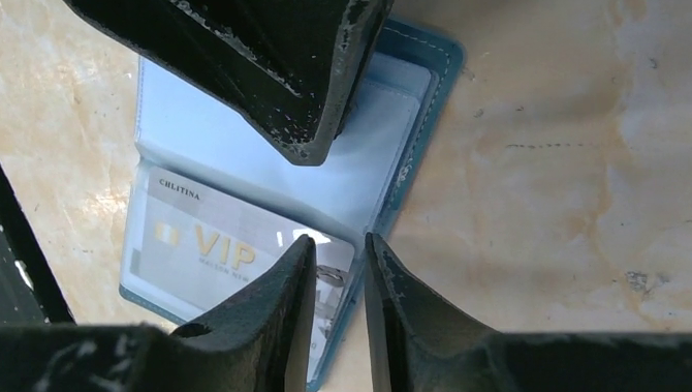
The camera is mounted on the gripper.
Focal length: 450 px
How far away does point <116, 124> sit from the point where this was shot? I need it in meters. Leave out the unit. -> 0.183
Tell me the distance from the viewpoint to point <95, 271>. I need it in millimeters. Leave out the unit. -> 223
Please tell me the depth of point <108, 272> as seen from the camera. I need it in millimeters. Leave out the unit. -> 221
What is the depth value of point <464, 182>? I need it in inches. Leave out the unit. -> 5.8
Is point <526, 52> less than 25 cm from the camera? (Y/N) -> Y
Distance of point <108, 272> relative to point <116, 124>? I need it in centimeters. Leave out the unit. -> 8.0
